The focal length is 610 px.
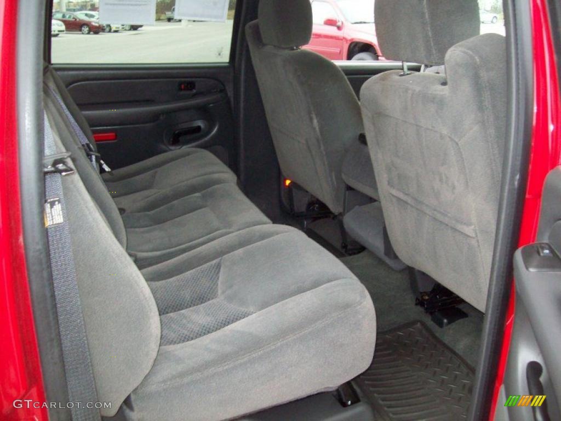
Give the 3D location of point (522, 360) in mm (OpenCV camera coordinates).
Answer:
(417, 259, 1046)

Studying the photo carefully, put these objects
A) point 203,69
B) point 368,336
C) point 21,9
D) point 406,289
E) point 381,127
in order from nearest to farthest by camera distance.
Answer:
point 21,9 < point 368,336 < point 381,127 < point 406,289 < point 203,69

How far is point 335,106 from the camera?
2.17 metres

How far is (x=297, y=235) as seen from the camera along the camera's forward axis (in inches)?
60.7

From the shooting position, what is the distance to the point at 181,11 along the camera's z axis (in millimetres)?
2348

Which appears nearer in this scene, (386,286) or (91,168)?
(91,168)

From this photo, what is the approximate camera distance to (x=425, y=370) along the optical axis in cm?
171

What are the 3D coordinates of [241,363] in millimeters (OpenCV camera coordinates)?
(-73, 288, 1145)

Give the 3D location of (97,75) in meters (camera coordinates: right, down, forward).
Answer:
(-0.73, -0.54, 2.43)

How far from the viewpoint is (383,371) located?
5.64 ft

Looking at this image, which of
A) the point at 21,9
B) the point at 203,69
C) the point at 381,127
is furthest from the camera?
the point at 203,69

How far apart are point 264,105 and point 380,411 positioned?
1.35m

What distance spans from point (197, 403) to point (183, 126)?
5.45 feet

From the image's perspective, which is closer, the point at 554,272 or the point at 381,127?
the point at 554,272

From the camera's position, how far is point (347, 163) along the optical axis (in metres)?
2.20

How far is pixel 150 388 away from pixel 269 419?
0.36 meters

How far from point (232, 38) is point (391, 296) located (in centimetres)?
128

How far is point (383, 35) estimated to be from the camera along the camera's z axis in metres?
1.46

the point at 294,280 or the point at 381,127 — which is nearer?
the point at 294,280

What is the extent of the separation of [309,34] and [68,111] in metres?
0.84

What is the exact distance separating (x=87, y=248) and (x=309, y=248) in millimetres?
579

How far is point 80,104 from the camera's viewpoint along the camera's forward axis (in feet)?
7.95

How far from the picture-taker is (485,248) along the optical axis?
4.22ft
